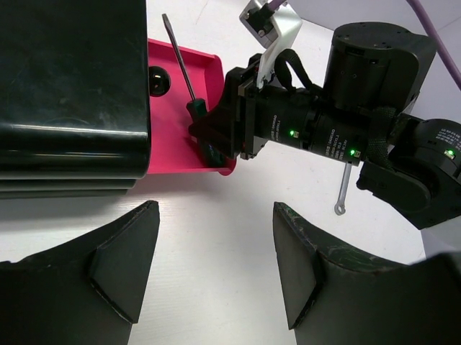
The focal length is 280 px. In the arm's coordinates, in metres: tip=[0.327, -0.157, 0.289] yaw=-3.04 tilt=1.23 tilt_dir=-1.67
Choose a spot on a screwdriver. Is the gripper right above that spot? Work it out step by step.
Screwdriver: pixel (196, 107)
Going straight down, the gripper lands at: (125, 238)
Gap right in the picture: about 0.050 m
Gap up in the picture: about 0.154 m
Picture right, in the arm's axes = (cos(yaw), sin(yaw)) = (cos(-3.04), sin(-3.04)) = (-0.995, -0.101)
Picture up, in the arm's axes = (-sin(yaw), cos(yaw)) = (0.101, -0.995)
Move = gap right * picture right + gap up * picture up = 0.050 * (-0.995, -0.101) + 0.154 * (0.101, -0.995) = (-0.034, -0.158) m
Goal = tip + move = (0.327, -0.157) + (-0.034, -0.158) = (0.293, -0.315) m
Length of the move = sqrt((-0.034)^2 + (-0.158)^2) = 0.162 m
Lined up (within 0.02 m)? 0.162 >= 0.02, so no
